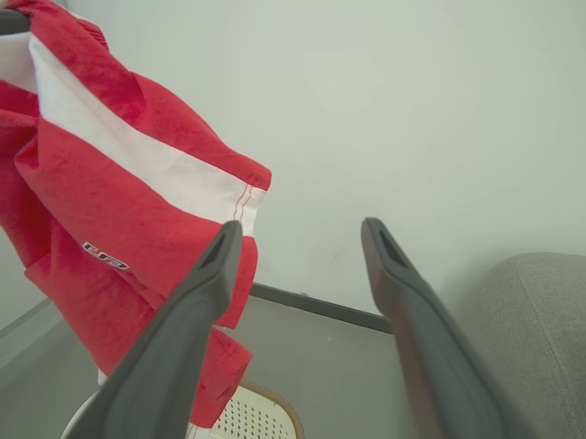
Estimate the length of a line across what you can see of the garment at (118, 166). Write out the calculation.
True size ≈ 13.4 cm
Endpoints: (15, 249), (191, 109)
Size in the image = √((191 − 15)² + (249 − 109)²) = 225 px
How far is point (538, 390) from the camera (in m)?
0.292
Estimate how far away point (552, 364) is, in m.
0.296
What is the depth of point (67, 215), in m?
0.151
